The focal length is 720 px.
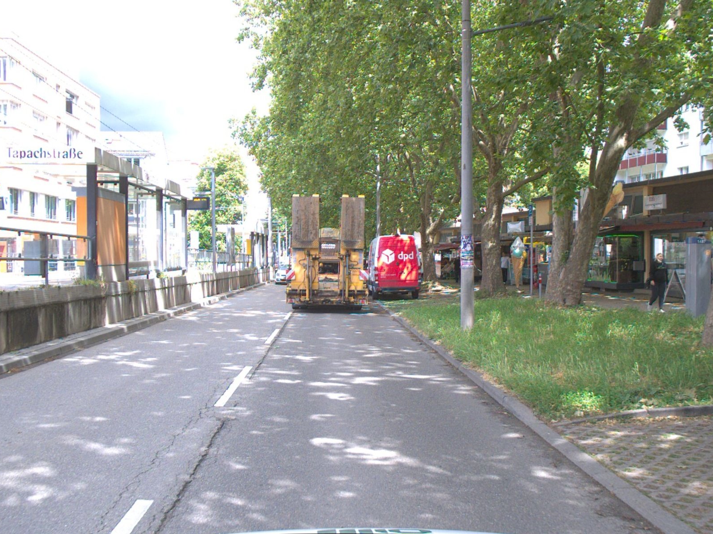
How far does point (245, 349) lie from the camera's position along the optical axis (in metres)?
12.9

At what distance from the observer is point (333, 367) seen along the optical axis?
1086 cm

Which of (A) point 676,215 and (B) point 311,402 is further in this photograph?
(A) point 676,215

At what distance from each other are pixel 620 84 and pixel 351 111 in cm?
1545

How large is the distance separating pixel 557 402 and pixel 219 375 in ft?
15.2

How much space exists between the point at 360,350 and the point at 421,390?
4032 millimetres

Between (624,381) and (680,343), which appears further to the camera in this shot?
(680,343)

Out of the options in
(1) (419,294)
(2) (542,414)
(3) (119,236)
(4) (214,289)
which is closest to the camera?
(2) (542,414)

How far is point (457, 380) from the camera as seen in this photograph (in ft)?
32.1

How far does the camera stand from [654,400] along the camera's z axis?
7310mm

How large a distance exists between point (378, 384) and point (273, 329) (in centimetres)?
762

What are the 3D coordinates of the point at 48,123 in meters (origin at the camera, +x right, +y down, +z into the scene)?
(-23.04, -10.28, 53.24)

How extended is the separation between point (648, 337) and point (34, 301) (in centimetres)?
934

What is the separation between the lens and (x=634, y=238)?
105ft

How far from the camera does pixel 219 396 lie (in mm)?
8337

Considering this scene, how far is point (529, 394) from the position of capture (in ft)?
25.4

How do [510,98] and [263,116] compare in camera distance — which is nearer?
[510,98]

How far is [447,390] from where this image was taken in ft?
29.5

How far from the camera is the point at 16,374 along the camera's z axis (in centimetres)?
936

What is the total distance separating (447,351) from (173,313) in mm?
9839

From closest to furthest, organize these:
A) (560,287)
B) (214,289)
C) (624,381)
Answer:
(624,381), (560,287), (214,289)

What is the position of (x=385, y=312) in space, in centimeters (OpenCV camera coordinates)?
(94, 139, 2328)

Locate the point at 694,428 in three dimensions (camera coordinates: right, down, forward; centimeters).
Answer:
(309, 141, 667)
